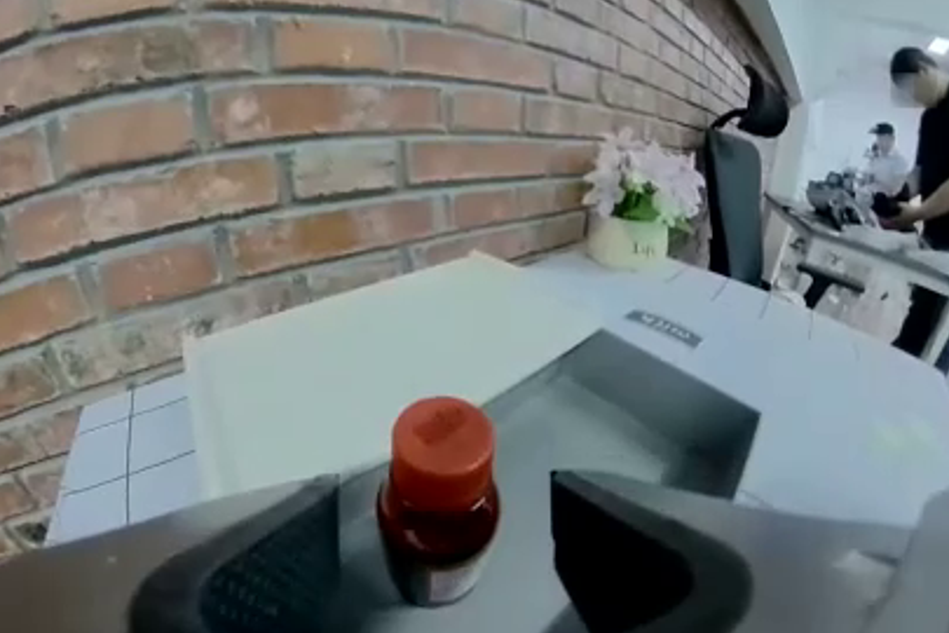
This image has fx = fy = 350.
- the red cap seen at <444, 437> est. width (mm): 27
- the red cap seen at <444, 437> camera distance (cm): 10
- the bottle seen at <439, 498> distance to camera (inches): 4
